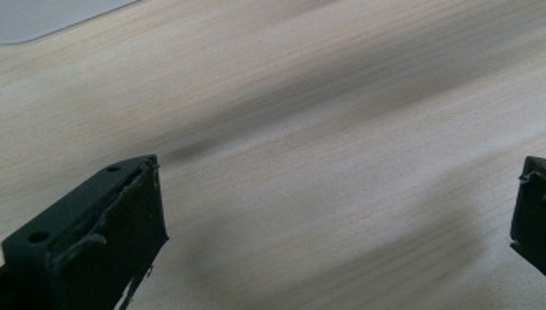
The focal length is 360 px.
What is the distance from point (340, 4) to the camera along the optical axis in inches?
4.82

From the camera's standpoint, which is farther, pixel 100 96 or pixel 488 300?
pixel 100 96

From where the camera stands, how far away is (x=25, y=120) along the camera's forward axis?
0.126 metres

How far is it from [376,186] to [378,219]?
0.033ft

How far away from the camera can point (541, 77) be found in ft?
0.361

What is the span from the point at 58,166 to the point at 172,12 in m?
0.064

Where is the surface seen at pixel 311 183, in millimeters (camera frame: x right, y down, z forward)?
(12, 9, 112)

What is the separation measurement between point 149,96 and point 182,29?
0.026 m

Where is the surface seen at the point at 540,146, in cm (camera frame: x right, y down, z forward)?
(8.5, -0.3, 10.6)

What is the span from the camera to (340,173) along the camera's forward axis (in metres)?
0.111

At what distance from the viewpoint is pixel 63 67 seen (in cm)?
12.9

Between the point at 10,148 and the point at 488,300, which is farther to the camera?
the point at 10,148

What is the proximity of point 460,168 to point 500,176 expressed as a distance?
0.012 m

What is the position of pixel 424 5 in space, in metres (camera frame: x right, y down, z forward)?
(0.052, -0.052, 0.119)

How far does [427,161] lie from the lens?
0.109m

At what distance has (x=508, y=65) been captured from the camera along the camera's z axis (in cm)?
11.2

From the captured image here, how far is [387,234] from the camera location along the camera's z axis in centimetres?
10.6

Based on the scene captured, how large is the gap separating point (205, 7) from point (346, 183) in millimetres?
78

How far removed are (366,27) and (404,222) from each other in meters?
0.066

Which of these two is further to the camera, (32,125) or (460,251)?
(32,125)

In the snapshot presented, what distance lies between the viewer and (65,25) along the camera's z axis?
13.2cm
